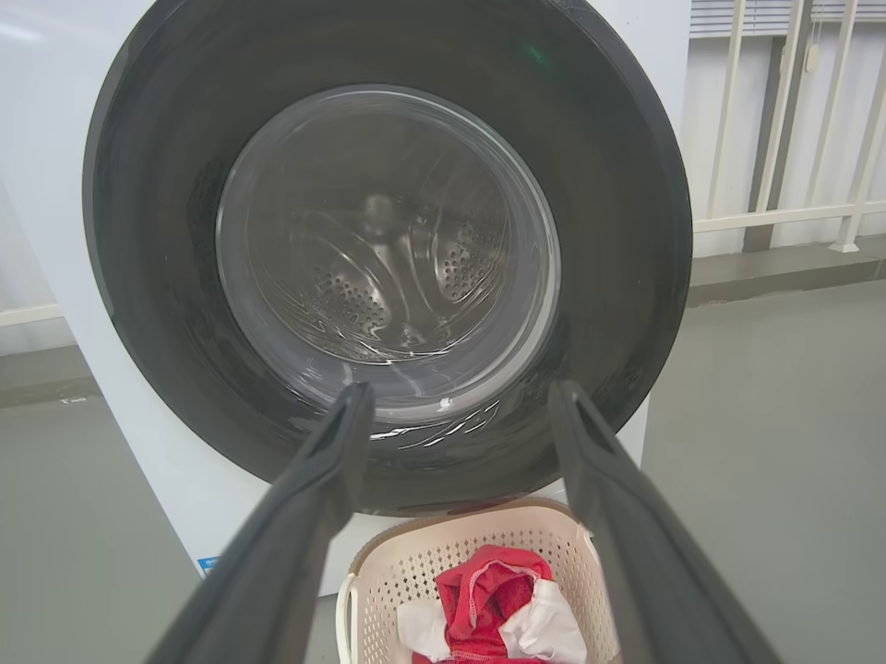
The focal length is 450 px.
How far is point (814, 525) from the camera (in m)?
0.700
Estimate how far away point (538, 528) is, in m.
0.607
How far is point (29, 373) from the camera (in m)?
1.297
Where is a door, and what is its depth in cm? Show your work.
Position in the image: (608, 231)
Opposite edges: (89, 257), (690, 257)
Size in pixels = 690 - 89 = 601 px
Physical size ≈ 49.1 cm
Distance from the camera = focal length · physical size / size in pixels = 450 · 49.1 / 601 = 36.8 cm
